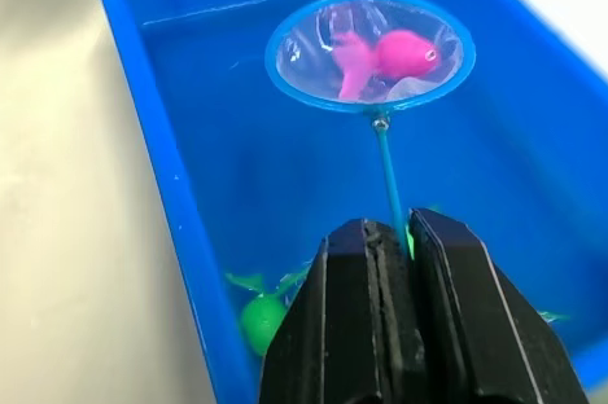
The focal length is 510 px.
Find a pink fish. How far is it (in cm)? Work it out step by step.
Position in the image: (388, 56)
Endpoints: (338, 67), (438, 53)
Span in pixels = √((438 - 338)² + (67 - 53)²) = 101 px
Physical span ≈ 3.7 cm
Distance = focal length × physical span / span in pixels = 510 × 3.7 / 101 = 18.7 cm
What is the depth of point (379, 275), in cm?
7.1
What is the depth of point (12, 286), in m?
0.219
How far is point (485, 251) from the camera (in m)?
0.073
